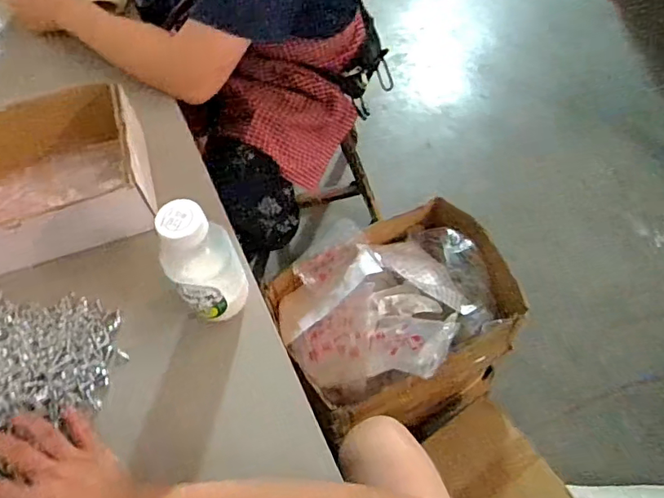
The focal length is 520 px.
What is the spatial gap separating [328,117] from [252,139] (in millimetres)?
165

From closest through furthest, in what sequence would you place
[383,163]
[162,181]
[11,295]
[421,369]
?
[11,295], [162,181], [421,369], [383,163]

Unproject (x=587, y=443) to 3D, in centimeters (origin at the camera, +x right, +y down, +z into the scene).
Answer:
(55.4, 42.1, 112.0)

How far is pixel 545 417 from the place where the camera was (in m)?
1.151

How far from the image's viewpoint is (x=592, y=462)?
44.88 inches

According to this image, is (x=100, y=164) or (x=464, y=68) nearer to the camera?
(x=100, y=164)

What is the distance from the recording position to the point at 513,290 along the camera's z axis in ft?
3.167

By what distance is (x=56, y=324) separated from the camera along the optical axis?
1.765 feet

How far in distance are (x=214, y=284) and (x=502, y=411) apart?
0.884 metres

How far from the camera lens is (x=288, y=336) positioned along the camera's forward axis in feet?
3.283

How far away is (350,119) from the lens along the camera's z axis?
40.75 inches

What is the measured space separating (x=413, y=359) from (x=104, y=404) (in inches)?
20.39

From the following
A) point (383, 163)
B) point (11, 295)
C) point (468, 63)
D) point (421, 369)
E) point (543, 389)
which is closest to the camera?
point (11, 295)

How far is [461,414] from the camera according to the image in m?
1.178

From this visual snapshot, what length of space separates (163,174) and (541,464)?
3.203 feet

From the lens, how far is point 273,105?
0.939 metres

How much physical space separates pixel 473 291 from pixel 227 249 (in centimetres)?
66.4

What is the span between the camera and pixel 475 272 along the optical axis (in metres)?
1.003

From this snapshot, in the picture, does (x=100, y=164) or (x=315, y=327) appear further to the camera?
(x=315, y=327)

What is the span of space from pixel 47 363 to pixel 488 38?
6.314 feet

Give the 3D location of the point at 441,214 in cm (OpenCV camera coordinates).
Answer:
(21.9, -6.9, 103.2)

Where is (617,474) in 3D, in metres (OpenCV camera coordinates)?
(0.616, 0.488, 1.118)

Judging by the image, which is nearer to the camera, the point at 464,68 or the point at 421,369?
the point at 421,369
